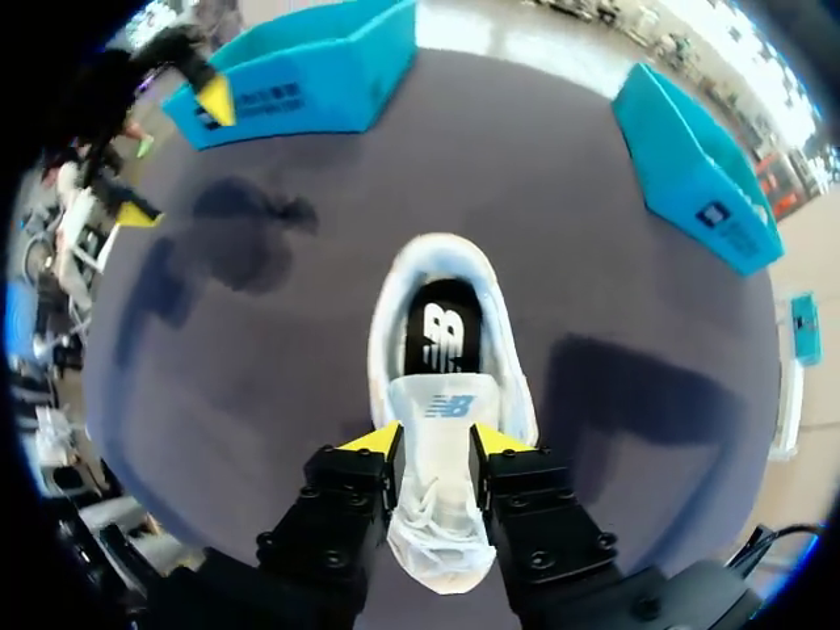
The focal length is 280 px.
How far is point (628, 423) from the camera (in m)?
0.242
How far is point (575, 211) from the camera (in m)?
0.285
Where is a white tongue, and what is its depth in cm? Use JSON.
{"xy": [436, 406], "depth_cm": 13.7}
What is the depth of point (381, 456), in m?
0.084
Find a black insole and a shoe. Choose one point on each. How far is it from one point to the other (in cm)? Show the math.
Black insole: pixel (444, 311), depth ≈ 16.5 cm
Shoe: pixel (418, 386), depth ≈ 14.0 cm
Offset in the image plane ≈ 4.2 cm
Depth offset = 16.5 - 14.0 = 2.5 cm
Total distance = √(offset in the image plane² + depth offset²) = √(4.2² + 2.5²) = 4.9 cm
